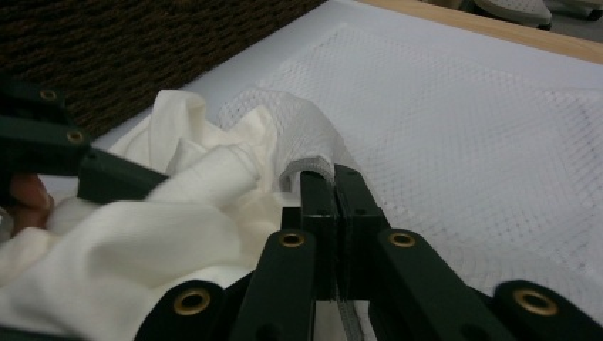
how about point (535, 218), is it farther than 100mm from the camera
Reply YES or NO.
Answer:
YES
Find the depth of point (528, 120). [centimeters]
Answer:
24.2cm
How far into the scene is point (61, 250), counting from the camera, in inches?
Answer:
3.2in
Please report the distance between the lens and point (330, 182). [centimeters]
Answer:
10.2cm
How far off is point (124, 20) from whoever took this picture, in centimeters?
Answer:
23.4cm
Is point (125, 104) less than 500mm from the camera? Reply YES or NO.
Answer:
YES
